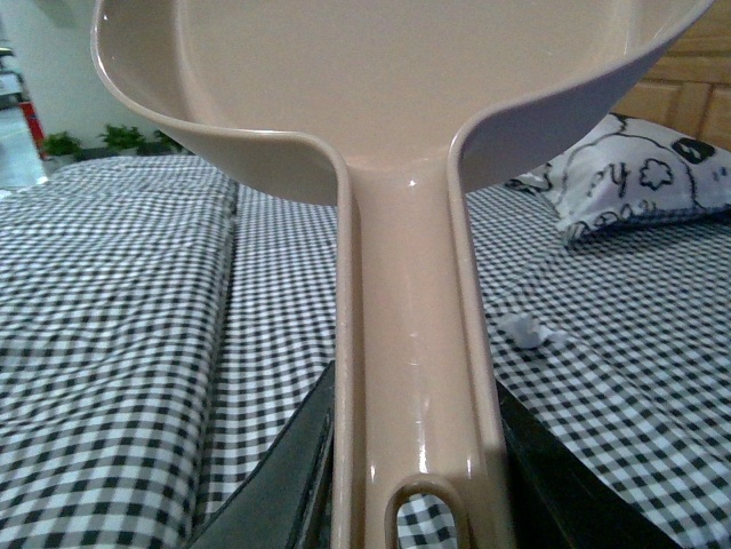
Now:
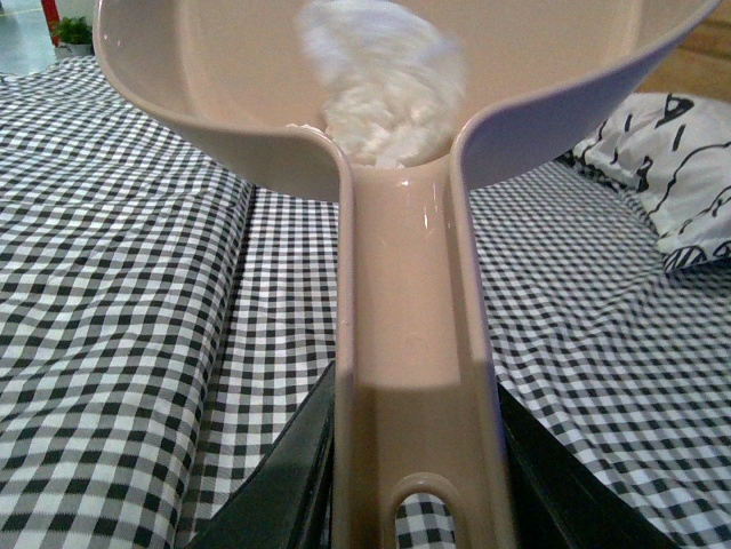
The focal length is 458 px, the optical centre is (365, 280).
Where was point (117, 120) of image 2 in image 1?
[118, 205]
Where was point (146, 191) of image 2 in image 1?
[149, 250]
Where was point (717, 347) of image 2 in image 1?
[600, 289]
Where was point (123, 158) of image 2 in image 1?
[128, 230]
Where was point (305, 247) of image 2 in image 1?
[279, 274]
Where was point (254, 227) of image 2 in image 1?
[237, 267]
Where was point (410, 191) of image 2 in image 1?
moved
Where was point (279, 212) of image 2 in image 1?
[255, 253]
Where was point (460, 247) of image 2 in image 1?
moved
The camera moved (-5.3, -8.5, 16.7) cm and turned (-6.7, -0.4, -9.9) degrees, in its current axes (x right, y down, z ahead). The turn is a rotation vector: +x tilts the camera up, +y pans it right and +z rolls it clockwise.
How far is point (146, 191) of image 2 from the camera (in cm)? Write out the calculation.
Match in image 1: (149, 250)
Lens distortion: small
Without the rotation = (149, 250) rotated by (6.7, 0.4, 9.9) degrees = (162, 159)
Parallax in y = 159 - 191 = -32 px
Pixels from centre = 159 - 280 = -121 px
Depth = (focal length * move down - pixels from centre * move ahead) / parallax = (458 * (-8.5) - (-121) * 16.7) / (-32) = (-3893 - (-2020.7)) / (-32) = -1872.3 / (-32) = 58.5 cm
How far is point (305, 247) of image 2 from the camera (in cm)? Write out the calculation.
Match in image 1: (279, 274)
Lens distortion: small
Without the rotation = (279, 274) rotated by (6.7, 0.4, 9.9) degrees = (288, 206)
Parallax in y = 206 - 247 = -41 px
Pixels from centre = 206 - 280 = -74 px
Depth = (focal length * move down - pixels from centre * move ahead) / parallax = (458 * (-8.5) - (-74) * 16.7) / (-41) = (-3893 - (-1235.8)) / (-41) = -2657.2 / (-41) = 64.8 cm
